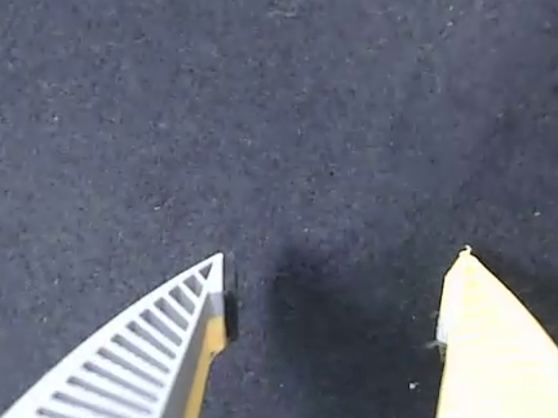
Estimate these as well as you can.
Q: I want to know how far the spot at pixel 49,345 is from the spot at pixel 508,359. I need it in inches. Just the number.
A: 5.2
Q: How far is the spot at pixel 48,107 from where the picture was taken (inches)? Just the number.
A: 7.0
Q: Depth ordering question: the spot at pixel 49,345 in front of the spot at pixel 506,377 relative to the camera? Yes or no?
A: no
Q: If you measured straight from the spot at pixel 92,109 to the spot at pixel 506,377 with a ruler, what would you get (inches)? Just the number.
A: 5.3
